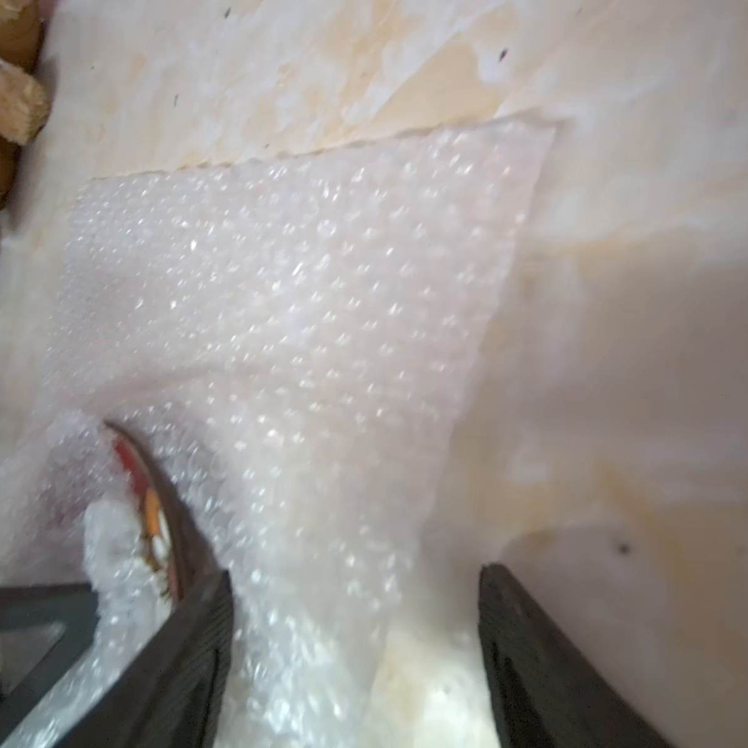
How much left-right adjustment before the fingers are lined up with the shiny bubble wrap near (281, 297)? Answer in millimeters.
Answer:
Left: 25mm
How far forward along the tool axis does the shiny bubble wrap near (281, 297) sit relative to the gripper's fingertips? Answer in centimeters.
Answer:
About 8.5cm
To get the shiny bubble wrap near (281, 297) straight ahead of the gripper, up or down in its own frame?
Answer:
Up
